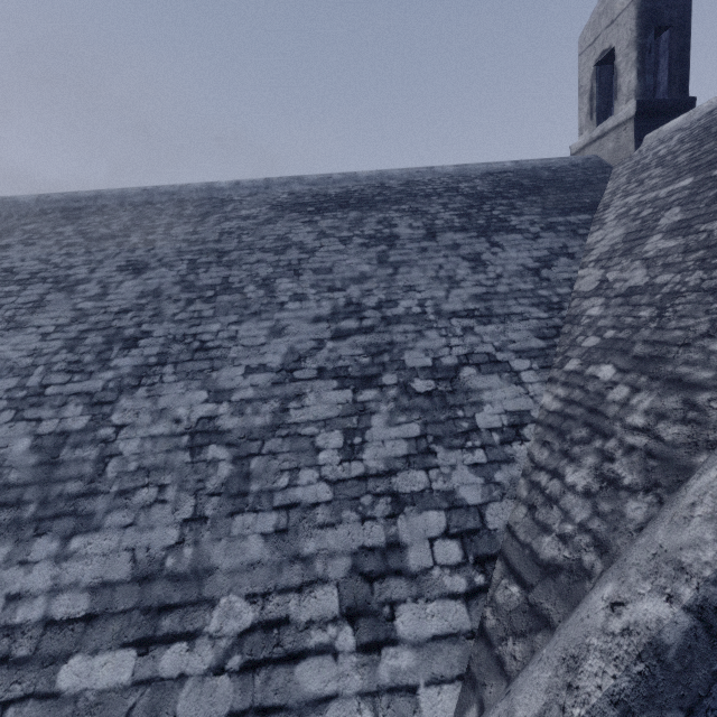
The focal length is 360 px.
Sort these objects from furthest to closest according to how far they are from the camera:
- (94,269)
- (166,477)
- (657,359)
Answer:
(94,269) > (166,477) > (657,359)

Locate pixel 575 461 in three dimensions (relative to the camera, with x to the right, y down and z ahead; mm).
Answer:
(1904, 900, 3148)

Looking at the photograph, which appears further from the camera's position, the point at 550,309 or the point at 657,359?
the point at 550,309

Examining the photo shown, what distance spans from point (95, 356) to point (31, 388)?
724 millimetres

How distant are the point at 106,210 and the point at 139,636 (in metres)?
7.54

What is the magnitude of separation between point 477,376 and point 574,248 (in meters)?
3.31

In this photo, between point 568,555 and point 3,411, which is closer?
point 568,555

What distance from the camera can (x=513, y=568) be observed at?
2.91 meters

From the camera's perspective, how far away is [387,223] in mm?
6473

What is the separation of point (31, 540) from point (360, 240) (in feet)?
18.2

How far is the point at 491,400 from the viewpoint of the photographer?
4086mm

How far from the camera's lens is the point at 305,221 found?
21.8ft

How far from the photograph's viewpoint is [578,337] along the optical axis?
4332 mm

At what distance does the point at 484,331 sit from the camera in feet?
15.6

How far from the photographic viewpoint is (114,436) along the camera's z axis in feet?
12.7

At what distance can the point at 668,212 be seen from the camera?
4.64m

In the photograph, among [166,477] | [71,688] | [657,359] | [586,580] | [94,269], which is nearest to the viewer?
[586,580]

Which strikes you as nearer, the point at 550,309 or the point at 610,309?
the point at 610,309

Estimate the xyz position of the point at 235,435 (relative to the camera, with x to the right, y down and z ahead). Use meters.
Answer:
(-1.32, 0.83, 3.86)

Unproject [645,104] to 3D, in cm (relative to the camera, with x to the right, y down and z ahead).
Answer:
(569, -502, 709)

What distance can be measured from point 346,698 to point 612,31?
467 inches

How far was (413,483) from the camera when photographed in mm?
3512

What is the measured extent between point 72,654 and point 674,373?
5.25m
